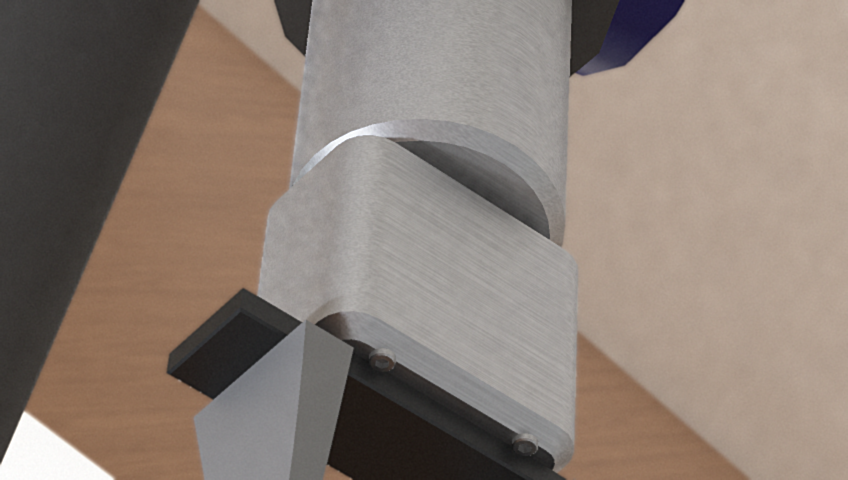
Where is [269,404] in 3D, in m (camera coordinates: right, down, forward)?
(-0.027, 0.029, 0.540)

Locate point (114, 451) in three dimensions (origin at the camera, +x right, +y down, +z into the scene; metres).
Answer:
(-0.365, 0.249, 3.596)

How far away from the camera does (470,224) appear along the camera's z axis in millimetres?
590

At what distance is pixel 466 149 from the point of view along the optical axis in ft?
1.95

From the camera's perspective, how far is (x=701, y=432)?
15.474 ft

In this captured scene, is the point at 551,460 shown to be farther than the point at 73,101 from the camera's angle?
No

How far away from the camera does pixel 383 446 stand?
0.56 metres

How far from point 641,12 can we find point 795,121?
4.02 metres

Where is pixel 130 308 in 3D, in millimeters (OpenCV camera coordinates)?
(-395, 92, 4102)

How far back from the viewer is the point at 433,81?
60.1cm

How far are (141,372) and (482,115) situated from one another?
3.32 metres

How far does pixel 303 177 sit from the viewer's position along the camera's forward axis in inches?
23.46

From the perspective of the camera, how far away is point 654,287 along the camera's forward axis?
15.926 feet

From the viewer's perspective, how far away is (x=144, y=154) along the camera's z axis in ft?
15.83

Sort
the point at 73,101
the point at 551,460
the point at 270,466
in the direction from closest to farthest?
the point at 270,466 < the point at 551,460 < the point at 73,101

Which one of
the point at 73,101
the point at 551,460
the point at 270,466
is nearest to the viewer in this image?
the point at 270,466

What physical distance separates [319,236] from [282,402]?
0.157ft

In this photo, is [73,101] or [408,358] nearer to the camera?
[408,358]

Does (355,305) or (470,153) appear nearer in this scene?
(355,305)

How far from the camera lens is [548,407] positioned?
573mm

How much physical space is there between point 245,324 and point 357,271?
0.091 ft

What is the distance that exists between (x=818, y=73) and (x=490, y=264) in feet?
13.54

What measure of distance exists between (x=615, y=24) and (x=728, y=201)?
408.0cm
